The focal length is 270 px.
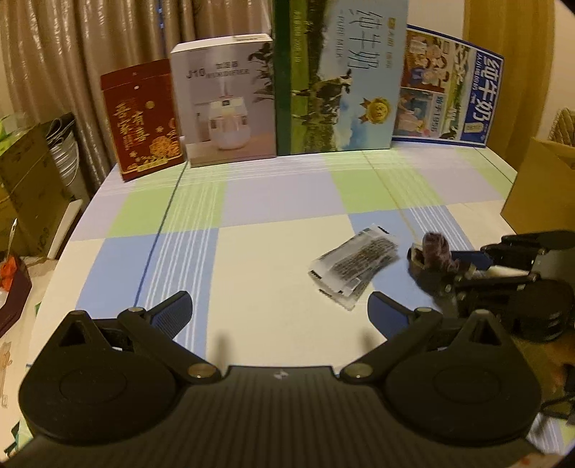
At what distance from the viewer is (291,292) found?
228mm

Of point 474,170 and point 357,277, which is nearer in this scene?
point 357,277

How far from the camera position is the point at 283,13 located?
0.846ft

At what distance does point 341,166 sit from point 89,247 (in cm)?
36.1

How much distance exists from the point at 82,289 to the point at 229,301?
0.543 ft

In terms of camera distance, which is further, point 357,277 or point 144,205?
point 144,205

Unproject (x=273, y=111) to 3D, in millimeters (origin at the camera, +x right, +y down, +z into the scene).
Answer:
(-10, -166, 355)

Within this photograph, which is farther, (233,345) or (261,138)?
(261,138)

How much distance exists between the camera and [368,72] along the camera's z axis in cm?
33.1

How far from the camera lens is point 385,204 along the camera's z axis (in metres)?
0.316

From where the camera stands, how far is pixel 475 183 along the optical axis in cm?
35.5

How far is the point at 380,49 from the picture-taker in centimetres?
30.6

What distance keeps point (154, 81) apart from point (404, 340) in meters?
0.391

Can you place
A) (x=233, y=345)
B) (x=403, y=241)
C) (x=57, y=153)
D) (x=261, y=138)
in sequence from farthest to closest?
1. (x=57, y=153)
2. (x=261, y=138)
3. (x=403, y=241)
4. (x=233, y=345)

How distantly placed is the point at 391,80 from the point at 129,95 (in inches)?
15.19

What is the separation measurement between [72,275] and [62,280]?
16 millimetres

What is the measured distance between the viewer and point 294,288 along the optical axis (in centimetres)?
23.2

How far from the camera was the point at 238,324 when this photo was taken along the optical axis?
0.206 m

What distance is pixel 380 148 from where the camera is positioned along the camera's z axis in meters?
0.427

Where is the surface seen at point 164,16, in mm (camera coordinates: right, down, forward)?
(-504, -916, 803)

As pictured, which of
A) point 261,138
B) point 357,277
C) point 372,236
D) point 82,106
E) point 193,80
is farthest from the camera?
point 82,106

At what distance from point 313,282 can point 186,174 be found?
254mm

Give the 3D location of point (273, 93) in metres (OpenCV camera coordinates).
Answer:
(-0.010, -0.186, 0.336)
